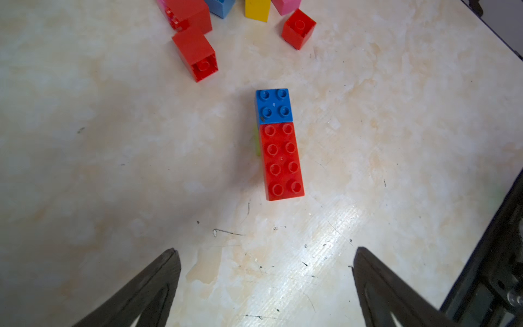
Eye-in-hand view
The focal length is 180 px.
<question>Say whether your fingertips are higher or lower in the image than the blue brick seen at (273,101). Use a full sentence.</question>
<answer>In the image, the fingertips appear lower than the blue brick seen at (273,101).</answer>
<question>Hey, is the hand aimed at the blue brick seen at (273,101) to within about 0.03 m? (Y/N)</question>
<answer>N</answer>
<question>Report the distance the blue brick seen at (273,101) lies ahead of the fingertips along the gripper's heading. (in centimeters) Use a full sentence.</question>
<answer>In the pointing direction, the distance still to close between the jaws and the blue brick seen at (273,101) is 11.3 cm.</answer>
